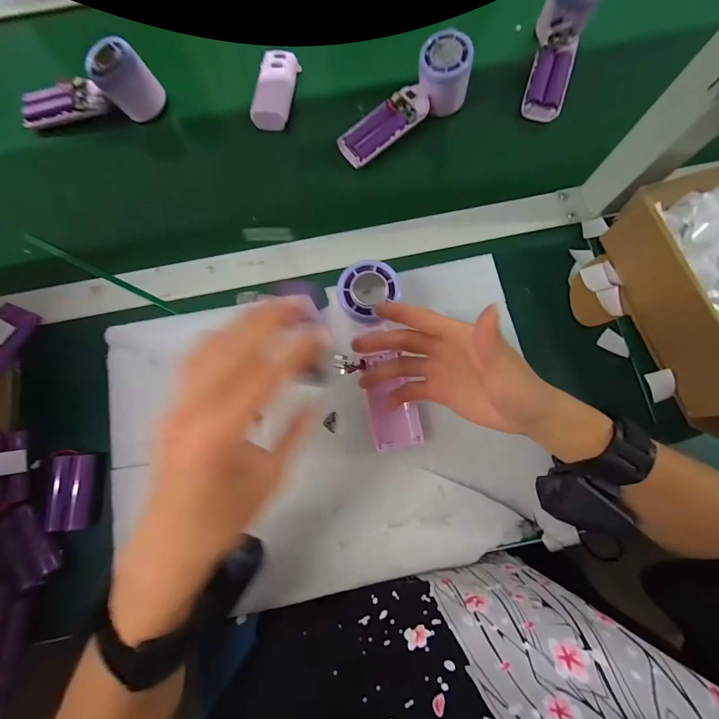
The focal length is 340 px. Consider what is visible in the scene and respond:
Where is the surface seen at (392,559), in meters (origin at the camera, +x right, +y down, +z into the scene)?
(0.029, 0.175, 0.297)

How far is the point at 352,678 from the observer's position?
0.21 metres

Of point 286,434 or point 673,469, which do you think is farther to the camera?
point 673,469

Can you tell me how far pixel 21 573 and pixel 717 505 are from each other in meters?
0.58

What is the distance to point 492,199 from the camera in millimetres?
519

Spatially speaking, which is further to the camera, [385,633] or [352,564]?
[352,564]

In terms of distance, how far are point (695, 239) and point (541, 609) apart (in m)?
0.35

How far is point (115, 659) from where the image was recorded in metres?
0.17

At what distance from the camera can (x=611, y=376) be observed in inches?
13.16

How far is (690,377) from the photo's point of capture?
0.31 meters

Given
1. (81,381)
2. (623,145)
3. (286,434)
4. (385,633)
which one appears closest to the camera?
(286,434)

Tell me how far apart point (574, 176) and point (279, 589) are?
0.59 meters

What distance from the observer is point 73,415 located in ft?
1.15

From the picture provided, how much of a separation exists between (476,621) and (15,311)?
0.49 metres

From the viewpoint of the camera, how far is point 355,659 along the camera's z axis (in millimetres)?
219

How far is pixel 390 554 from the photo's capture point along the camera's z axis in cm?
29.8

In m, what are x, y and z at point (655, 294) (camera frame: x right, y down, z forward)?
(0.273, -0.060, 0.312)

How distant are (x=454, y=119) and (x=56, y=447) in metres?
0.59

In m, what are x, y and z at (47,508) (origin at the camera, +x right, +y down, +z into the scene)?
(-0.282, 0.135, 0.307)

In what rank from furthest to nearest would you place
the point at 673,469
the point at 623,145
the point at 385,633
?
the point at 623,145
the point at 673,469
the point at 385,633

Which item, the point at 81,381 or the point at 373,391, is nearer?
the point at 373,391

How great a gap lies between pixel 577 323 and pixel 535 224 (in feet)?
0.40

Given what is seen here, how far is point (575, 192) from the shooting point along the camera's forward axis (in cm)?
37.7
